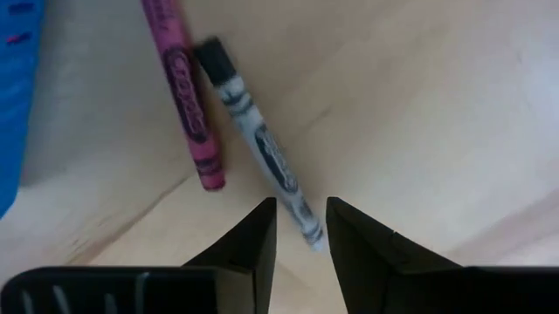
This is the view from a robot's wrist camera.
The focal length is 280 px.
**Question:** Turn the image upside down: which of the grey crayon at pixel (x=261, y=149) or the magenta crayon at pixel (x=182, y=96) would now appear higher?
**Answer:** the grey crayon

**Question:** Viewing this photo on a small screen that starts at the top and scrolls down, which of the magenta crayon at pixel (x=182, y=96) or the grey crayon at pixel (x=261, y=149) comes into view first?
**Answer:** the magenta crayon

